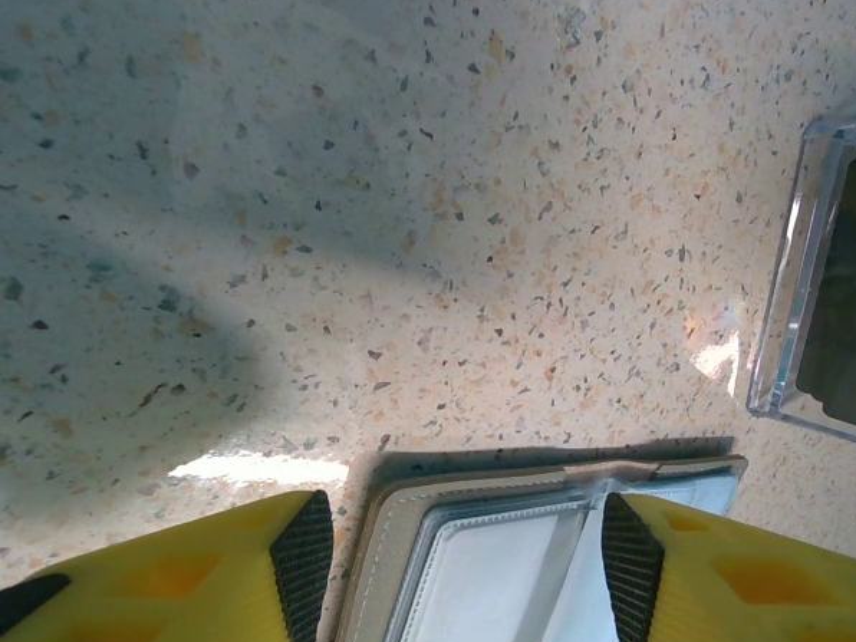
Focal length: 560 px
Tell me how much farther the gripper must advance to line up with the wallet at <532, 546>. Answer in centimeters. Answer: Estimated 3.5 centimeters.
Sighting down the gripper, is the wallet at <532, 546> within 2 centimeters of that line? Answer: no
